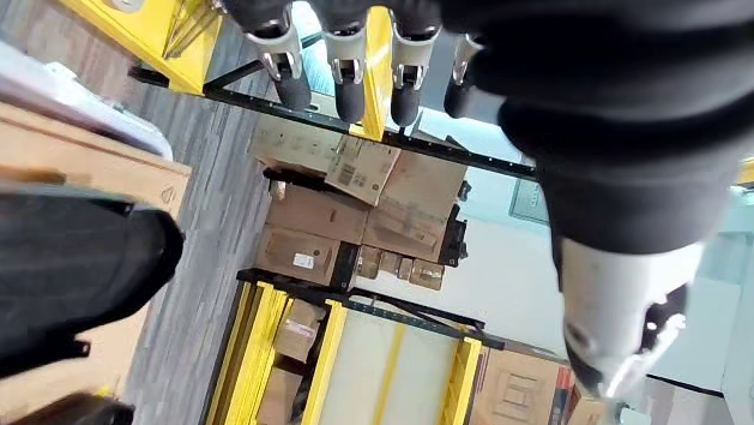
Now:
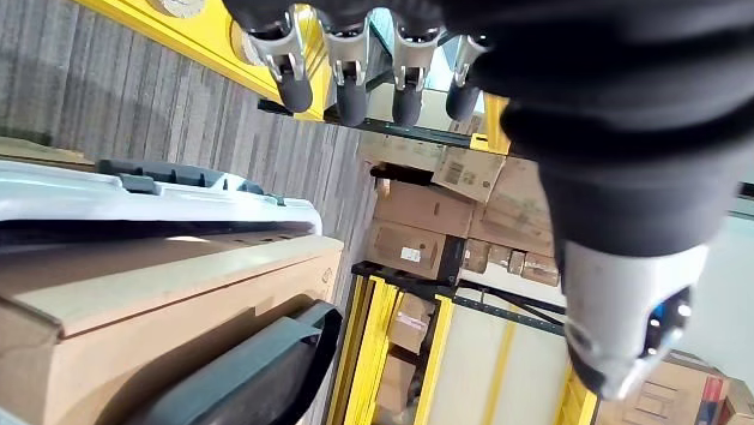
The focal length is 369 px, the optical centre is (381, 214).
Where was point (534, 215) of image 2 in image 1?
[417, 218]
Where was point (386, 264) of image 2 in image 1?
[277, 271]
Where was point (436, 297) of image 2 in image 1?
[327, 301]
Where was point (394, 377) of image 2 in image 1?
[279, 390]
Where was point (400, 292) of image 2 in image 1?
[290, 298]
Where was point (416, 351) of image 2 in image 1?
[303, 360]
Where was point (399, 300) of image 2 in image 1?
[288, 307]
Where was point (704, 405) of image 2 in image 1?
[557, 392]
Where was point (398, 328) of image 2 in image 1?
[285, 336]
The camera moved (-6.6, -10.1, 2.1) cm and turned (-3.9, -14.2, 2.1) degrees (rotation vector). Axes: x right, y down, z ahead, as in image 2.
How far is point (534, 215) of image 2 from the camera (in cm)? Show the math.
Same point in image 1: (417, 218)
Lens distortion: small
Without the rotation = (417, 218) rotated by (3.9, 14.2, -2.1) degrees = (513, 189)
Shift in y = 189 - 215 = -26 px
Pixels from centre = 189 - 214 = -25 px
Depth = (focal length · move down - pixels from centre · move ahead) / shift = (369 · (-10.1) - (-25) · 2.1) / (-26) = (-3726.9 - (-52.5)) / (-26) = -3674.4 / (-26) = 141.3 cm
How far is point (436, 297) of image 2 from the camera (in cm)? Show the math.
Same point in image 1: (327, 301)
Lens distortion: small
Without the rotation = (327, 301) rotated by (3.9, 14.2, -2.1) degrees = (422, 275)
Shift in y = 275 - 297 = -22 px
Pixels from centre = 275 - 214 = 61 px
Depth = (focal length · move down - pixels from centre · move ahead) / shift = (369 · (-10.1) - 61 · 2.1) / (-22) = (-3726.9 - 128.1) / (-22) = -3855 / (-22) = 175.2 cm
